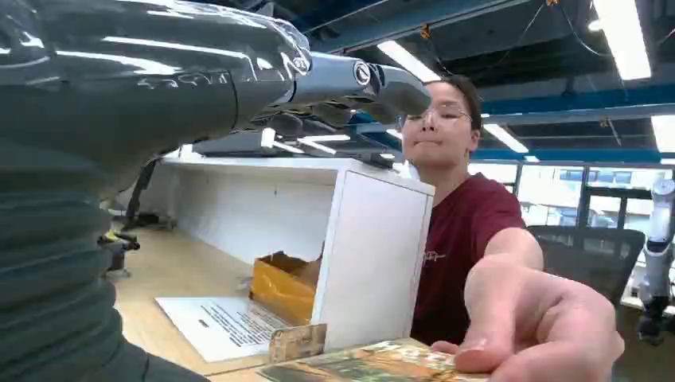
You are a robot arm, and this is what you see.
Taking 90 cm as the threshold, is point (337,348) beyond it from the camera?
No

